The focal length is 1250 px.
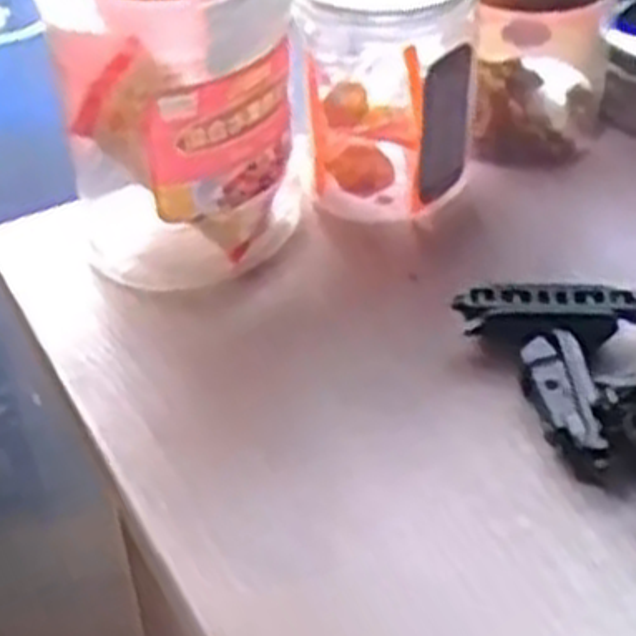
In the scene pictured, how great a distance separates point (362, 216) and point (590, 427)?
0.175 meters

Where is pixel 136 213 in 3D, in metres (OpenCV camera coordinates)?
(-0.089, -0.051, 0.621)

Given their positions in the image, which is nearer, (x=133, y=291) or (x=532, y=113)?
(x=133, y=291)

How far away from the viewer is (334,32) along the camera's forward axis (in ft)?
1.902

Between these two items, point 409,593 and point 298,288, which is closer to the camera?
point 409,593

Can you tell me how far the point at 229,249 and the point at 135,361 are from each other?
73 millimetres

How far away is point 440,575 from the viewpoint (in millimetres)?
469

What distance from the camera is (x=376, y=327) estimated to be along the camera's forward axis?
1.942ft

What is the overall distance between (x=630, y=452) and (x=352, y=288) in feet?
0.586

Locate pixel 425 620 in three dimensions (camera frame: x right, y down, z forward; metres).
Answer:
(0.040, 0.111, 0.452)

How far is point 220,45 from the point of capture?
1.747ft

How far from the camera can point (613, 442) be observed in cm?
48.4

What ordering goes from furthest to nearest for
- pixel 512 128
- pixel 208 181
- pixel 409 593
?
pixel 512 128, pixel 208 181, pixel 409 593

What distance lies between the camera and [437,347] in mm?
569

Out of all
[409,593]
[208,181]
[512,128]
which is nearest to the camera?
[409,593]

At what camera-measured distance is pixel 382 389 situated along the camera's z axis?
56.6 cm

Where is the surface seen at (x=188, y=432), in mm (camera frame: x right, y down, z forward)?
(-57, 51, 547)

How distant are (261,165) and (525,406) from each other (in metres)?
0.161

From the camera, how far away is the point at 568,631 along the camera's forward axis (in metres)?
0.442

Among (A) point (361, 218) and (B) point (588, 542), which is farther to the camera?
(A) point (361, 218)

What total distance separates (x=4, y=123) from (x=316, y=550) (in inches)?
30.56

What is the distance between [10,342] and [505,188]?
1.356ft

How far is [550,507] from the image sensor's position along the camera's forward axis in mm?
486
